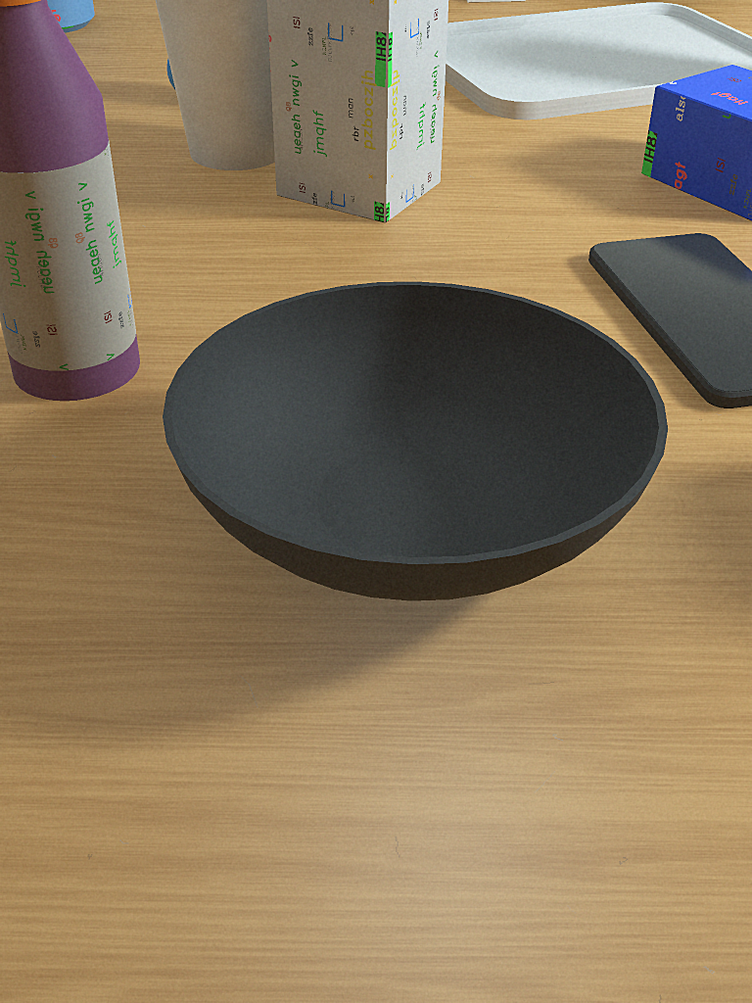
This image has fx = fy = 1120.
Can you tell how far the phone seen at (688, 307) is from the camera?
20.7 in.
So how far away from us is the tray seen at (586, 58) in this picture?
32.8 in.
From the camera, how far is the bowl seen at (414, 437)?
17.6 in.
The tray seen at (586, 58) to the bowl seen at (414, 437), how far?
20.1 in.
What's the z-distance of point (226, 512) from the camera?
13.3 in.
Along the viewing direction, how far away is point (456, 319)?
17.9 in.
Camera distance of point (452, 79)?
31.0 in.
